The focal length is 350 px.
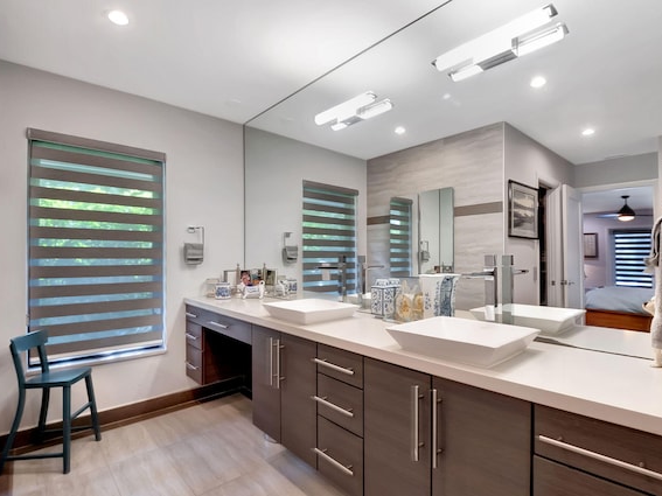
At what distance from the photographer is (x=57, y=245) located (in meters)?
2.36

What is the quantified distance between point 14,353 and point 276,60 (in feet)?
7.64

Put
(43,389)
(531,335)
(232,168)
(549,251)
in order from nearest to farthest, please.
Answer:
1. (531,335)
2. (549,251)
3. (43,389)
4. (232,168)

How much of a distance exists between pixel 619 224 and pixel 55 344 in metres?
3.24

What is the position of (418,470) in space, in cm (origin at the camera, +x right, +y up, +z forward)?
(31, -80, 125)

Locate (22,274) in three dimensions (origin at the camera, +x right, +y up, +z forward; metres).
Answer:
(-2.01, -0.17, 2.23)

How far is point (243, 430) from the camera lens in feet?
8.09

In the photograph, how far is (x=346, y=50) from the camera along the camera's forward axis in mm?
2170

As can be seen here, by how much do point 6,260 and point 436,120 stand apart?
9.08 ft

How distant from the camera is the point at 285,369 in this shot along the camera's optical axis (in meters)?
1.85

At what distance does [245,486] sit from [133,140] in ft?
8.24

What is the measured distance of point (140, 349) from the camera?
8.87 feet

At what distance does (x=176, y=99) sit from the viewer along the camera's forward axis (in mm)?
2779

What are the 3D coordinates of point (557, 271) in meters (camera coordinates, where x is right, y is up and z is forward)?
(0.98, -0.10, 1.53)

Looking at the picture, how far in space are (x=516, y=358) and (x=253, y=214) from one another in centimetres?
254

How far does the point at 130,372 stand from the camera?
262 centimetres

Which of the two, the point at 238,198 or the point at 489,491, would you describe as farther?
the point at 238,198

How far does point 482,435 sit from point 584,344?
2.09 feet

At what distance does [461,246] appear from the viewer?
1818 millimetres

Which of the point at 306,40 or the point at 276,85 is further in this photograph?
the point at 276,85

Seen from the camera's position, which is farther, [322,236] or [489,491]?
[322,236]

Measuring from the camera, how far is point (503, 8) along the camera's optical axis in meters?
1.64

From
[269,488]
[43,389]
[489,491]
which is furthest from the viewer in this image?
[43,389]
